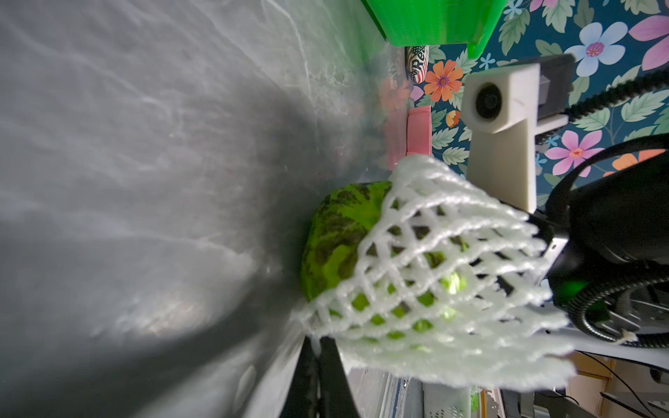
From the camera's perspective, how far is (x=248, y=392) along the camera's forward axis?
0.266 feet

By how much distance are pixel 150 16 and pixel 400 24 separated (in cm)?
22.6

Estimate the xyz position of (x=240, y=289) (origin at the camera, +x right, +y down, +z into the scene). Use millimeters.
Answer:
(-28, 25, 78)

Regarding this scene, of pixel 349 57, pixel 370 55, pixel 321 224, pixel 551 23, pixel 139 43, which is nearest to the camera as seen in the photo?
pixel 139 43

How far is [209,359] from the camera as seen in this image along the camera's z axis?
68mm

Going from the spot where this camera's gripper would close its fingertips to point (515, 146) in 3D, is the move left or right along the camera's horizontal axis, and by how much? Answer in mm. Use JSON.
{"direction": "right", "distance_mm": 111}

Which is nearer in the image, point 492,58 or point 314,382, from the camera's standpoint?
point 314,382

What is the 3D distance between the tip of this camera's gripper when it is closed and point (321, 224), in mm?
45

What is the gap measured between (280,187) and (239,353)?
57mm

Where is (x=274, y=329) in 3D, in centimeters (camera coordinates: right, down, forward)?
(-1.9, 4.4, 9.3)

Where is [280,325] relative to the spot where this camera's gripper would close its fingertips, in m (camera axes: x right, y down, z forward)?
(-0.018, -0.006, 0.002)

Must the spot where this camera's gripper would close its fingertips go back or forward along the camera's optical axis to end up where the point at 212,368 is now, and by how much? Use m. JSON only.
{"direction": "back", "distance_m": 0.027}

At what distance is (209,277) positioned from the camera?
0.068 m

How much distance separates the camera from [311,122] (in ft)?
0.382

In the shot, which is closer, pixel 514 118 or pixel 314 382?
pixel 314 382

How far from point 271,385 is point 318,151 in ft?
0.329

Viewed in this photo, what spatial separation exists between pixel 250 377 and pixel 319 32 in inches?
5.90

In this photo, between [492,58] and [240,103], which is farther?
[492,58]

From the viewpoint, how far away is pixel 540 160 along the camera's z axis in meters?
0.547

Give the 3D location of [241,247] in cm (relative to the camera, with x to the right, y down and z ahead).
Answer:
(-2.7, 1.2, 7.8)

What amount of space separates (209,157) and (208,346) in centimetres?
5.1

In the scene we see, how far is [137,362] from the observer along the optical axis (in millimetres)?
52

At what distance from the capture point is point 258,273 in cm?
8.5

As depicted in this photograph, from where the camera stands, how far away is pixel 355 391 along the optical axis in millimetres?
172

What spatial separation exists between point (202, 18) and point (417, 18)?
0.672 ft

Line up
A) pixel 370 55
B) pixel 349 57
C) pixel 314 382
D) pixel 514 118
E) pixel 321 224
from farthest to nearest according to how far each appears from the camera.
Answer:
1. pixel 370 55
2. pixel 349 57
3. pixel 514 118
4. pixel 321 224
5. pixel 314 382

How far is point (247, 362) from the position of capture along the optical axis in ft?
0.265
